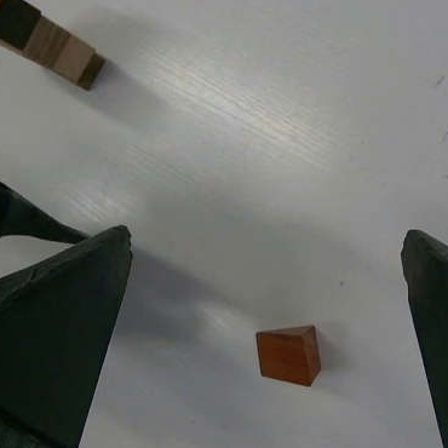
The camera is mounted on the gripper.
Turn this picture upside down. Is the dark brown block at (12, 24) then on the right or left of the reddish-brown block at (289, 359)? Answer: right
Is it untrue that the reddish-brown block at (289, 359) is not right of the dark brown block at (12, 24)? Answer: yes
